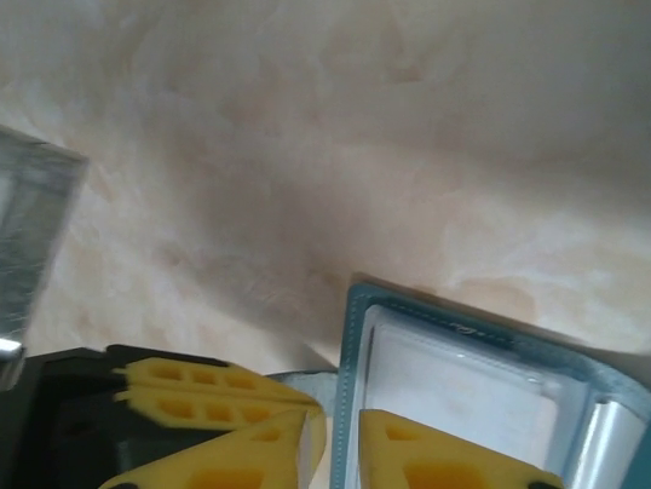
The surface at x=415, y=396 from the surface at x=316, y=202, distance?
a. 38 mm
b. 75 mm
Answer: b. 75 mm
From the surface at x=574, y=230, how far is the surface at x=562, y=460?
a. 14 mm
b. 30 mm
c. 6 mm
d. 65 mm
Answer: d. 65 mm
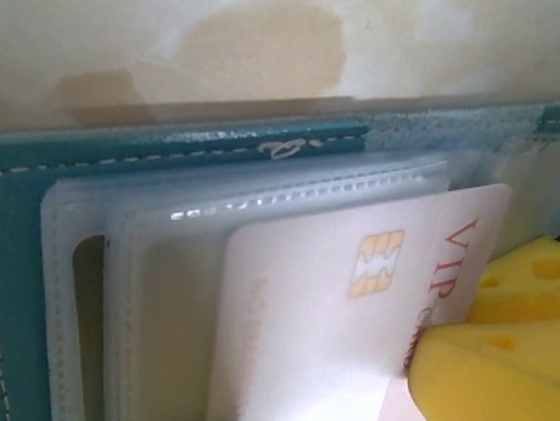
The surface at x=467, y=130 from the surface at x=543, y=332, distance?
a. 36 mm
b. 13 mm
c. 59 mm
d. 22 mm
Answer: a. 36 mm
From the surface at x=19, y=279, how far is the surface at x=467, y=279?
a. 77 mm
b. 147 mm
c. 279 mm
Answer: a. 77 mm
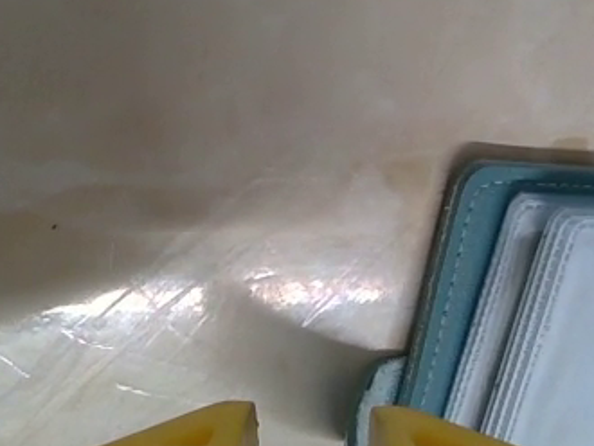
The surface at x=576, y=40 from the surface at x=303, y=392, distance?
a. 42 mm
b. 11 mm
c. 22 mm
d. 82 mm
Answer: d. 82 mm
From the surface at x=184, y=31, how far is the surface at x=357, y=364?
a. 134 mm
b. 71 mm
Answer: b. 71 mm
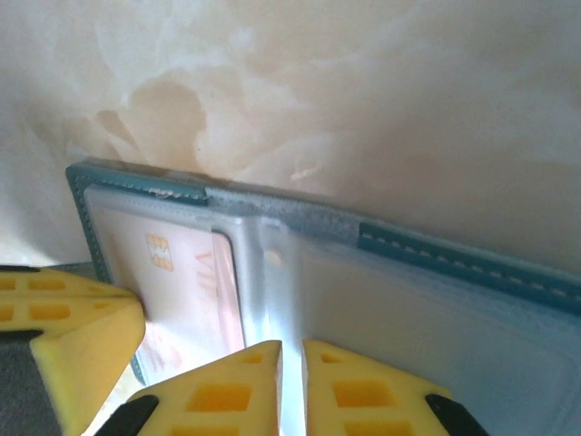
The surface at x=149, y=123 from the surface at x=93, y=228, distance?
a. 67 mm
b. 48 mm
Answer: b. 48 mm
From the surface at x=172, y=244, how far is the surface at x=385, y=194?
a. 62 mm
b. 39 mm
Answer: a. 62 mm
